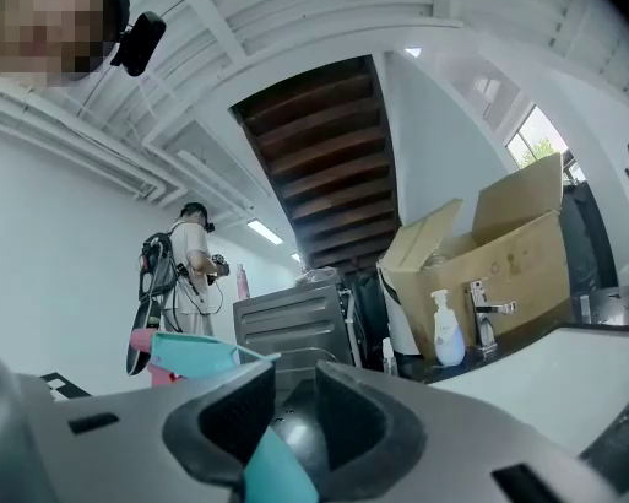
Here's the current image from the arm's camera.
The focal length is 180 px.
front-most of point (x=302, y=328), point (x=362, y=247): Point (x=302, y=328)
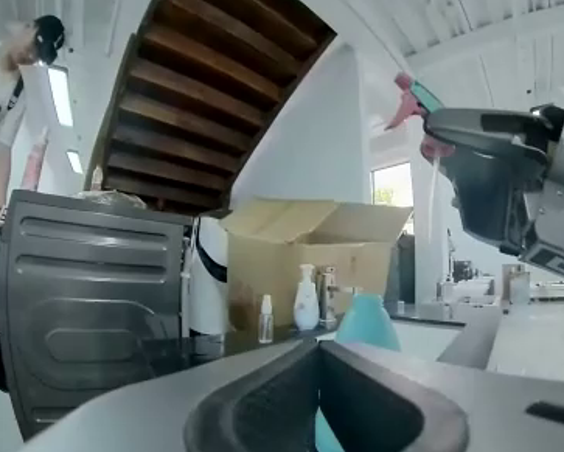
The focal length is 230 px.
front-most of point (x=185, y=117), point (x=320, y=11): Point (x=320, y=11)
